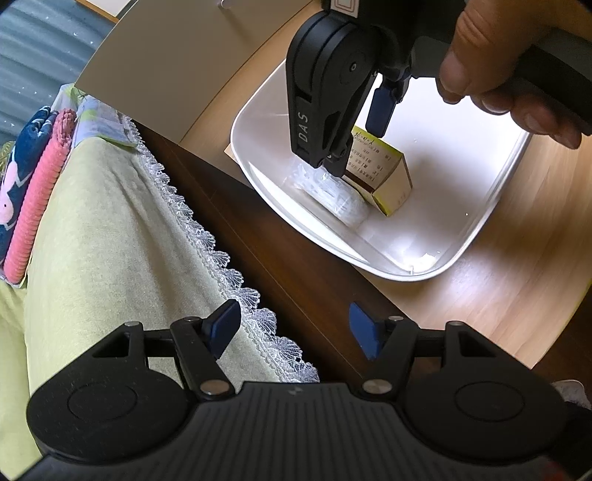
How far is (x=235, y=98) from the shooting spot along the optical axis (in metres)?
0.374

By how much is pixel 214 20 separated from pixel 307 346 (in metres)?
0.550

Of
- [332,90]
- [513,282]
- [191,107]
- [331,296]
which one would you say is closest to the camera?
[332,90]

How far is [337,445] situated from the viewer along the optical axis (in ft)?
0.141

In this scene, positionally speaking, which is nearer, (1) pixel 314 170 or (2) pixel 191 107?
(1) pixel 314 170

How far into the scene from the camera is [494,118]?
22.7cm

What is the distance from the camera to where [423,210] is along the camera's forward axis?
253 millimetres

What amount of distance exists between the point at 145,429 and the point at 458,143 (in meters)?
0.322

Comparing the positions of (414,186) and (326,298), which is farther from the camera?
(326,298)

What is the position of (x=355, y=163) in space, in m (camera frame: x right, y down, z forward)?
(0.047, -0.065, 0.219)

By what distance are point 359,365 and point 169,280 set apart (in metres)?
0.335

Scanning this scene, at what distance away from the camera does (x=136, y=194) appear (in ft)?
1.482

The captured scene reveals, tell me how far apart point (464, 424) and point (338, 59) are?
11.4 cm

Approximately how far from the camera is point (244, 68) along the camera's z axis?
34.6 centimetres

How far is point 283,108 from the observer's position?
0.880 ft

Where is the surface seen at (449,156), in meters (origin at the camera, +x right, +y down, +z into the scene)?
(0.157, -0.089, 0.248)

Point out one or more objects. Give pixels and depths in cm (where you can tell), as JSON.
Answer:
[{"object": "bin", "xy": [259, 122], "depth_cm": 25.9}, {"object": "lace-trimmed green cloth", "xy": [111, 241]}]

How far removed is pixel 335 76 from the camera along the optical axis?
90mm
